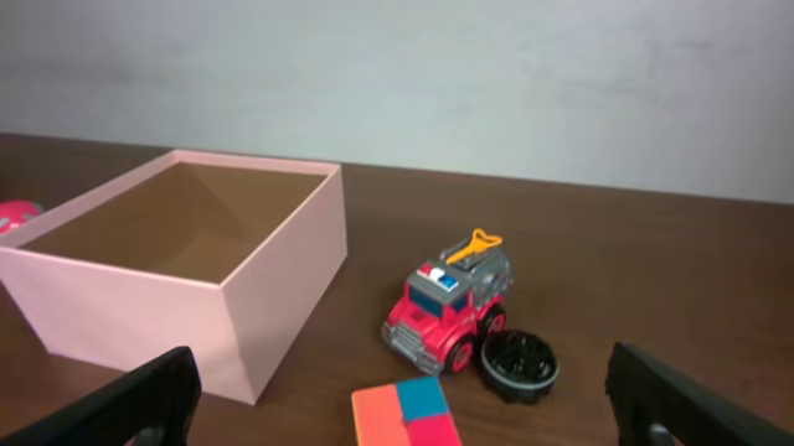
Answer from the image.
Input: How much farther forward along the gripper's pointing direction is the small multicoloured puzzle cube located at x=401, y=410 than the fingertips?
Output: 8 cm in the pointing direction.
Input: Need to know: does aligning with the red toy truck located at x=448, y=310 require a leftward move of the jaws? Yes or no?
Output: No.
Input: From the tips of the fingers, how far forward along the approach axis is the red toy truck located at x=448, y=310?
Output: Approximately 15 cm.
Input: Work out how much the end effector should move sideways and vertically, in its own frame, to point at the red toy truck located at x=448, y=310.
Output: Go 4 cm to the right and 10 cm down.
